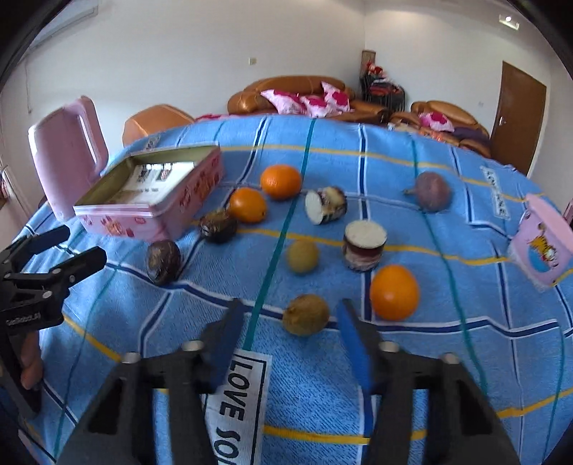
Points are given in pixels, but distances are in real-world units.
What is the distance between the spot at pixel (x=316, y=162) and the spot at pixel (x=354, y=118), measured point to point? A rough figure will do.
approximately 98 inches
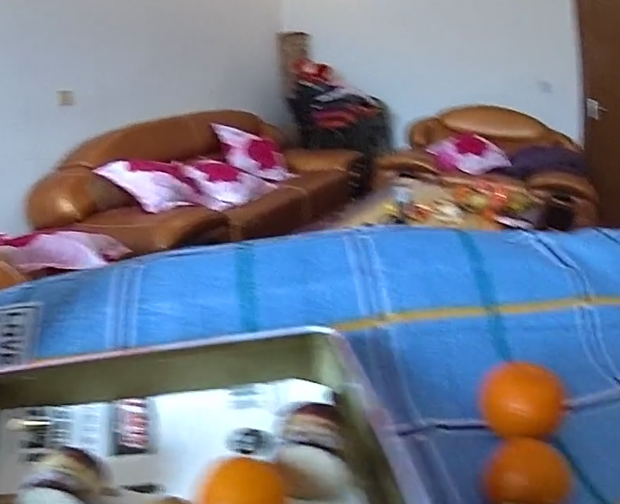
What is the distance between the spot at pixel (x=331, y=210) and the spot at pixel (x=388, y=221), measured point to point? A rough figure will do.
approximately 51 inches
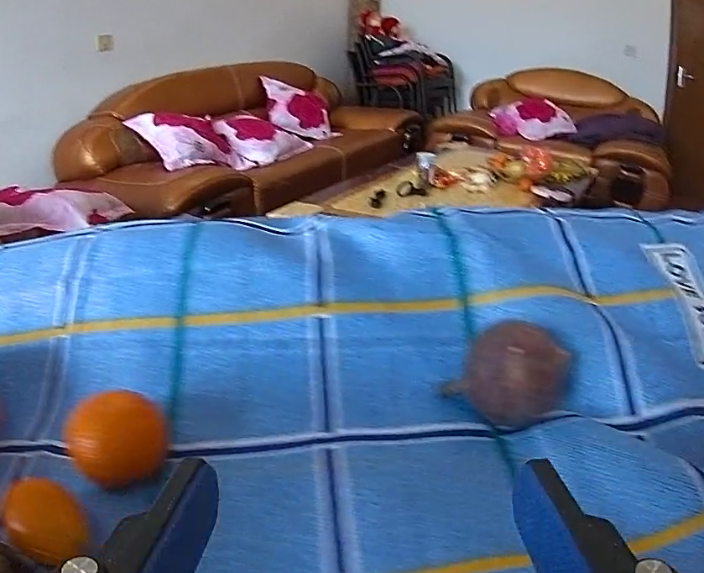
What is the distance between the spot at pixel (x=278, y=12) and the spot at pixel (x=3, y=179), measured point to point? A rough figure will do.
approximately 88 inches
